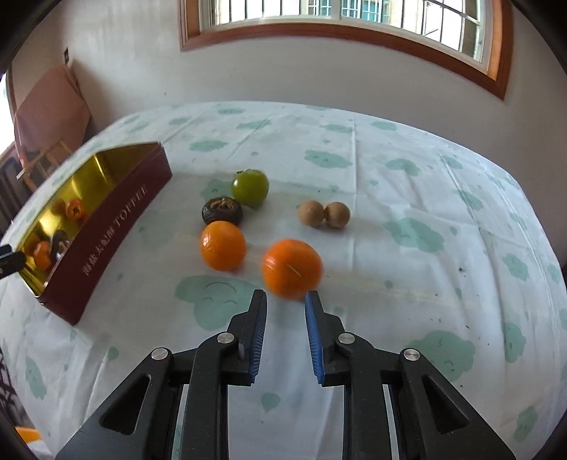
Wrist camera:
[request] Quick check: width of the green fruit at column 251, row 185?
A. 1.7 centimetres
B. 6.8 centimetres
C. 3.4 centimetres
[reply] C
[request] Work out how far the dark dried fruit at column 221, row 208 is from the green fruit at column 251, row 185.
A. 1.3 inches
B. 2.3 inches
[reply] A
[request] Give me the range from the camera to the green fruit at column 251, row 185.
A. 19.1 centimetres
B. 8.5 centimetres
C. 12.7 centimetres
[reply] A
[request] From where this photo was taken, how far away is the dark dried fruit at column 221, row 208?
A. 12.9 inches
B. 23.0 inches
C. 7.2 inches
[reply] C
